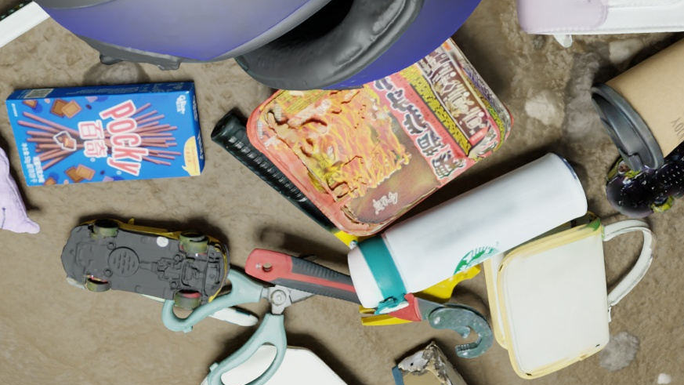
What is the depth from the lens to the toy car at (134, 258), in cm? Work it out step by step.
Opposite edges: (63, 247), (227, 278)
True span across the line of sight ≈ 15.9 cm
Apparent span = √((227 - 63)² + (278 - 247)²) = 167 px
Focal length ≈ 720 px
Distance = focal length × true span / apparent span = 720 × 15.9 / 167 = 68.6 cm
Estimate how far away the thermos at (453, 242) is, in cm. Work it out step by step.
Opposite edges: (354, 287), (577, 176)
True span across the line of sight ≈ 23.1 cm
Apparent span = √((577 - 354)² + (287 - 176)²) = 249 px
Distance = focal length × true span / apparent span = 720 × 23.1 / 249 = 66.8 cm
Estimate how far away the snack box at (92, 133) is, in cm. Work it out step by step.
Opposite edges: (13, 135), (200, 125)
True span across the line of sight ≈ 16.7 cm
Apparent span = √((200 - 13)² + (135 - 125)²) = 187 px
Distance = focal length × true span / apparent span = 720 × 16.7 / 187 = 64.3 cm
